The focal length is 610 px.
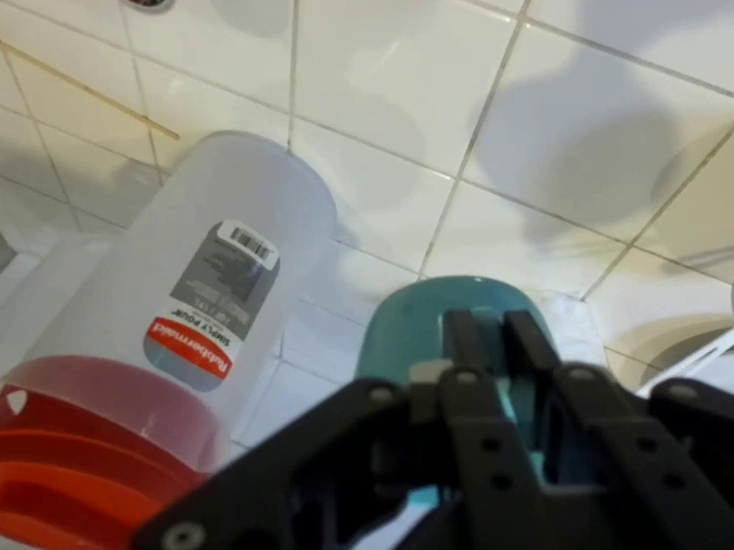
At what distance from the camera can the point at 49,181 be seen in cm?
55.9

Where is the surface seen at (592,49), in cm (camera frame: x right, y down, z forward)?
(10.3, -10.3, 27.7)

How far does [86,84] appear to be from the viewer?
1.414ft

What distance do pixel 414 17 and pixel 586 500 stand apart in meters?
0.261

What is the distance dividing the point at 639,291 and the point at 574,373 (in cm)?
29.1

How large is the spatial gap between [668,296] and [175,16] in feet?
1.124

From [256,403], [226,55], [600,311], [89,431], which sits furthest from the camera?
[256,403]

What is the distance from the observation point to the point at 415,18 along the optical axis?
0.298 meters

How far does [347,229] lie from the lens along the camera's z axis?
0.451 m

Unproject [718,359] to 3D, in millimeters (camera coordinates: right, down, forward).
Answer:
(219, 53, 372)

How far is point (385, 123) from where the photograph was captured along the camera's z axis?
35.9 cm

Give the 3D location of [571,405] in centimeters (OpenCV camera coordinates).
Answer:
(4.0, 2.5, 11.7)

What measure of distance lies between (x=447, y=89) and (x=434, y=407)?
0.775ft

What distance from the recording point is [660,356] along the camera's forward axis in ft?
1.410

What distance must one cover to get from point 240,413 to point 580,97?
255mm

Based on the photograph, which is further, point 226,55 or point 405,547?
point 226,55

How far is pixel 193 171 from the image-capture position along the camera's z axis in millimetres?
390

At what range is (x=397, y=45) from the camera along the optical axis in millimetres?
314

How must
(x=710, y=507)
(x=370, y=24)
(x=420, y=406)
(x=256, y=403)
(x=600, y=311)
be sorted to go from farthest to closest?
(x=256, y=403) → (x=600, y=311) → (x=370, y=24) → (x=420, y=406) → (x=710, y=507)

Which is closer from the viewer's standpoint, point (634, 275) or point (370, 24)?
point (370, 24)

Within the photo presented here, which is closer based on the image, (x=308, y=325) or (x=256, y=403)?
(x=308, y=325)

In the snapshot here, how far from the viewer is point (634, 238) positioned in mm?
354

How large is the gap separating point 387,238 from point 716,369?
23.4 cm
